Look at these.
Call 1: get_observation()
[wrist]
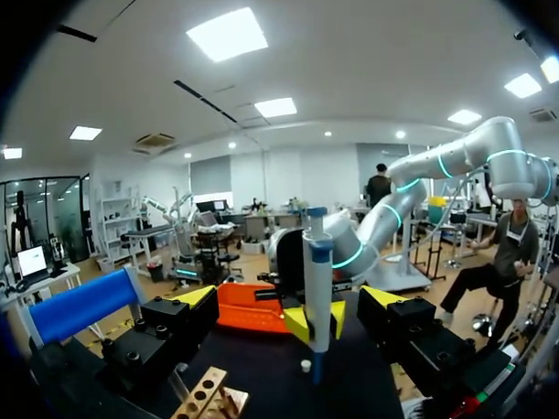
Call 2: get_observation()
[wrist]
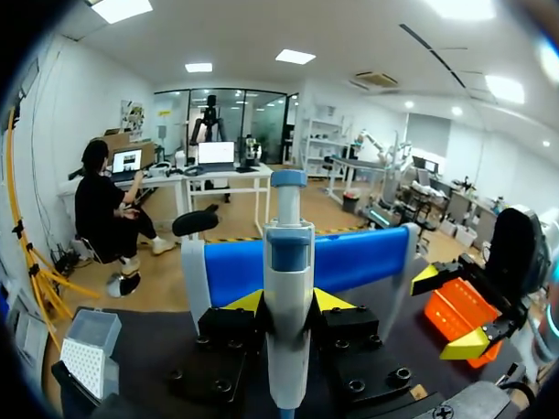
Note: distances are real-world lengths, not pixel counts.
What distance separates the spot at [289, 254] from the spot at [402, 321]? around 0.48 metres
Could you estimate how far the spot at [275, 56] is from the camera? around 2.83 metres
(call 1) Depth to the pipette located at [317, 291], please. around 0.15 metres
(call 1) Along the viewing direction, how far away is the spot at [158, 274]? around 2.46 metres
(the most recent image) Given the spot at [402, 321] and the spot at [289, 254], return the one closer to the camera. the spot at [289, 254]
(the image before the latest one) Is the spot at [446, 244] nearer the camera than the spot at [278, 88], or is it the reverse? the spot at [278, 88]
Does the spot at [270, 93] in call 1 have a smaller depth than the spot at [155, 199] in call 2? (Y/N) Y
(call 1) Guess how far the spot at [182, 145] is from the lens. around 4.03 metres
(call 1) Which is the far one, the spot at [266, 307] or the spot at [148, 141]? the spot at [148, 141]
